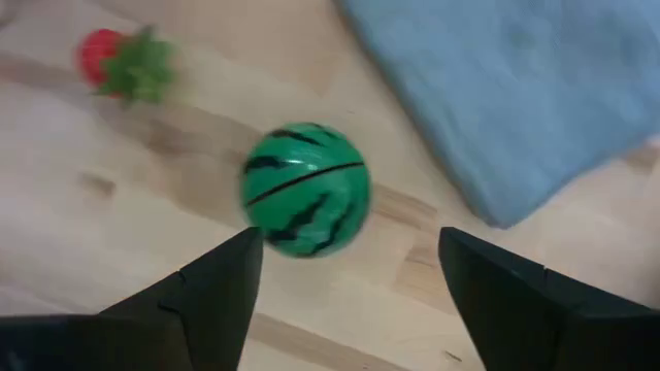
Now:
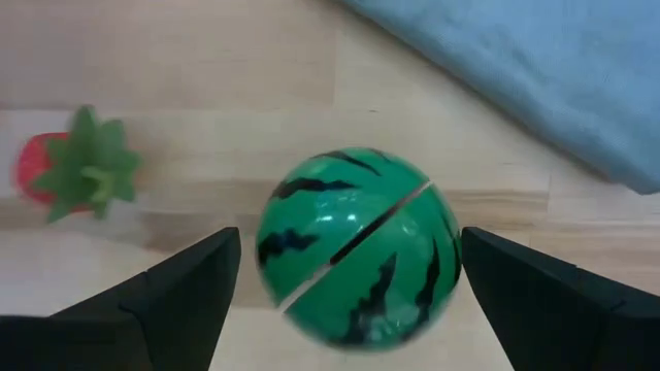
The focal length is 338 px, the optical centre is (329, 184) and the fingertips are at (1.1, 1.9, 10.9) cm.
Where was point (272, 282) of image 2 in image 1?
[250, 184]
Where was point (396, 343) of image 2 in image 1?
[307, 252]
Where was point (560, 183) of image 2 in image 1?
[447, 205]
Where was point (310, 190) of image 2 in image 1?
[293, 138]
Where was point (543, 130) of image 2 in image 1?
[449, 167]
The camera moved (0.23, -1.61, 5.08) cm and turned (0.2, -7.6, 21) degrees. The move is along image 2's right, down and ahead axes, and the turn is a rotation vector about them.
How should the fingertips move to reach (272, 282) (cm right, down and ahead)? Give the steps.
Same point in image 1: (250, 184)
Lens distortion: small
With the camera's turn undone = (250, 184) rotated by (-0.2, 7.6, -21) degrees = (300, 205)
Parallax in y = 205 - 282 = -77 px
Pixels from centre = 205 - 184 = 21 px
Depth = (focal length * move down - pixels from centre * move ahead) / parallax = (338 * (-1.61) - 21 * 5.08) / (-77) = (-544.18 - 106.68) / (-77) = -650.86 / (-77) = 8.5 cm
Right of the camera = (x - centre x) * depth / focal length = (272 - 329) * 8.5 / 338 = -1.4 cm
Down from the camera = (y - centre y) * depth / focal length = (282 - 184) * 8.5 / 338 = 2.5 cm
From the fingertips = (right, down, depth) - fingertips = (-1.4, 2.5, 8.5) - (1.1, 1.9, 10.9) = (-2.5, 0.6, -2.4) cm
Between the fingers? maybe
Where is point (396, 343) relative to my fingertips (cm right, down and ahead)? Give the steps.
Same point in image 1: (307, 252)
Lens distortion: small
With the camera's turn undone = (307, 252) rotated by (-0.2, 7.6, -21) degrees = (377, 249)
Parallax in y = 249 - 343 = -94 px
Pixels from centre = 249 - 184 = 65 px
Depth = (focal length * move down - pixels from centre * move ahead) / parallax = (338 * (-1.61) - 65 * 5.08) / (-94) = (-544.18 - 330.2) / (-94) = -874.38 / (-94) = 9.3 cm
Right of the camera = (x - centre x) * depth / focal length = (396 - 329) * 9.3 / 338 = 1.8 cm
Down from the camera = (y - centre y) * depth / focal length = (343 - 184) * 9.3 / 338 = 4.4 cm
From the fingertips = (right, down, depth) - fingertips = (1.8, 4.4, 9.3) - (1.1, 1.9, 10.9) = (0.7, 2.5, -1.6) cm
Between the fingers? no
